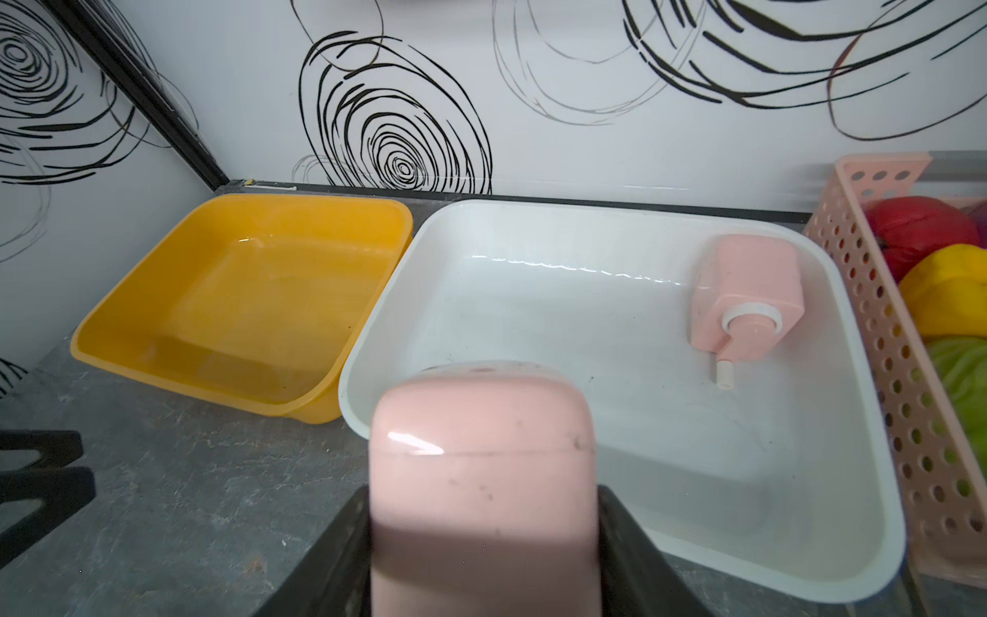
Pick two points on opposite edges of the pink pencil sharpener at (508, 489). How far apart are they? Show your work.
Actual size: about 5.1 cm
Opposite edges: (370, 493), (596, 488)
Size in the image = sqrt((596 - 370)^2 + (493 - 488)^2) = 226 px
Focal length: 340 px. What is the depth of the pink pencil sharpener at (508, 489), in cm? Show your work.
Distance from the camera = focal length * actual size / size in the image = 340 * 5.1 / 226 = 7.7 cm
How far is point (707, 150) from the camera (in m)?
0.387
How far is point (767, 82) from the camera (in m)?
0.329
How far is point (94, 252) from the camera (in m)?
0.558
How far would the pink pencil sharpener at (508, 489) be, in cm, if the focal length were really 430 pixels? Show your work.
Distance from the camera = focal length * actual size / size in the image = 430 * 5.1 / 226 = 9.7 cm
